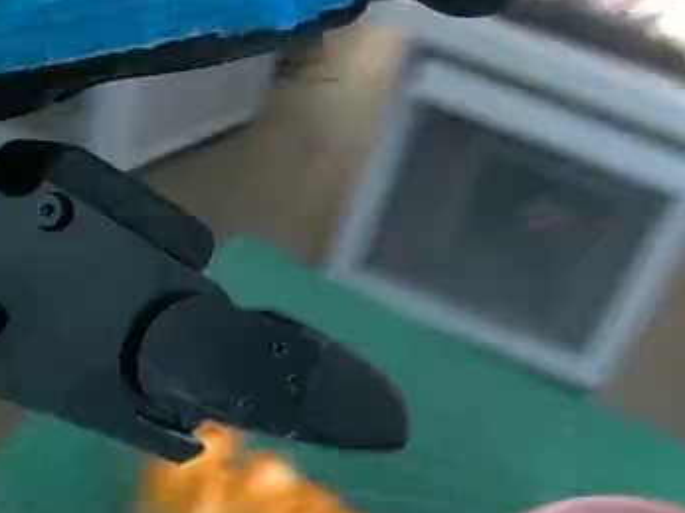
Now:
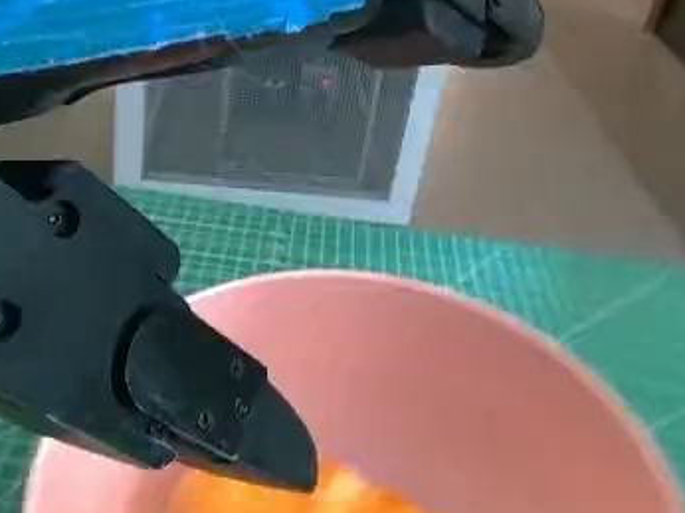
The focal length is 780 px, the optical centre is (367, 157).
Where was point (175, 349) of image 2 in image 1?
on the gripper
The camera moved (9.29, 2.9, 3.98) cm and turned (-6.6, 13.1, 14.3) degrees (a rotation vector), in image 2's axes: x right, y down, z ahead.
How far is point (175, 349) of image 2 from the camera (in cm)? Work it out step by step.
Match in image 1: it moves with the camera, so can't triangulate
Depth by eye ≈ 9.3 cm
